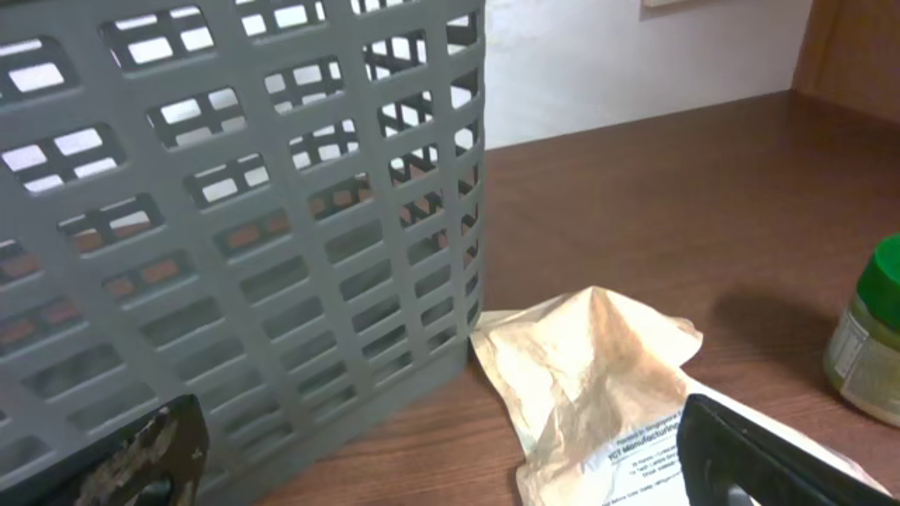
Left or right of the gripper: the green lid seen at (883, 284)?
right
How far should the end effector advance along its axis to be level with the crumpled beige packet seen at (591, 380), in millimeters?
around 127 mm
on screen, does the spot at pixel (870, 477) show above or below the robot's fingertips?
below
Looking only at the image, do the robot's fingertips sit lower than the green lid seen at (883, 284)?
yes
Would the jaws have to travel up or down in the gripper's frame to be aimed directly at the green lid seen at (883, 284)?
down
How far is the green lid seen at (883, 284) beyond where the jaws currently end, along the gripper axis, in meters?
around 0.121 m
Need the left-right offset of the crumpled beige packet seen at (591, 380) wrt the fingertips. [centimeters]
right: 7.9 cm
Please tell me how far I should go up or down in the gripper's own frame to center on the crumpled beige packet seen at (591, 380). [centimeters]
down: 9.7 cm
